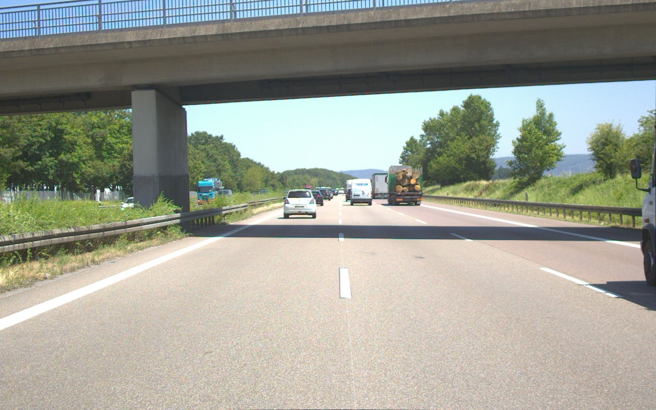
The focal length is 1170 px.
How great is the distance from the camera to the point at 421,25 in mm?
35178

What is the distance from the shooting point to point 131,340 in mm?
11891

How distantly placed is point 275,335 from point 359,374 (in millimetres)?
2804

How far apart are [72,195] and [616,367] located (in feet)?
63.2

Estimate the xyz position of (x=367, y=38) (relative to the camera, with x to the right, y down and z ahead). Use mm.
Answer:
(1333, -5152, 37420)

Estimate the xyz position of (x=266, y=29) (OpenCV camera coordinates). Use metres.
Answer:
(-1.87, -5.36, 36.83)

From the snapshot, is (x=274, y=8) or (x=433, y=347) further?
(x=274, y=8)

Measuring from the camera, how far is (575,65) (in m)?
42.4

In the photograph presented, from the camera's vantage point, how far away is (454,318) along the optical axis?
45.7ft

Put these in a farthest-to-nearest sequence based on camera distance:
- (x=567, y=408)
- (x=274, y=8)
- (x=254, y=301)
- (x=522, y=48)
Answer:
(x=274, y=8), (x=522, y=48), (x=254, y=301), (x=567, y=408)

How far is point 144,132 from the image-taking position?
4106 centimetres

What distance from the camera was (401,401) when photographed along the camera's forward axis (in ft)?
27.4

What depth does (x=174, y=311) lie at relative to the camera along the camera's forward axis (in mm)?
14773

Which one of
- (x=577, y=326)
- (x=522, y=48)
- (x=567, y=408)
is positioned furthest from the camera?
(x=522, y=48)

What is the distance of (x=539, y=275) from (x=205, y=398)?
12.8 metres

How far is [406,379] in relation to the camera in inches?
369

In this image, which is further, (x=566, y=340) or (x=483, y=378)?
(x=566, y=340)

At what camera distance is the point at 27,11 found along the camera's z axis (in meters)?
40.1

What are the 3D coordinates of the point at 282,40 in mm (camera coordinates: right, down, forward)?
(-1390, -5135, 37809)

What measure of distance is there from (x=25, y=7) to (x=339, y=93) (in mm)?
12398

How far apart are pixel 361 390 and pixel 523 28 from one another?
28467mm

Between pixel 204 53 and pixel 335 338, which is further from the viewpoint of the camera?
pixel 204 53

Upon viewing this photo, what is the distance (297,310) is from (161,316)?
1.72 m
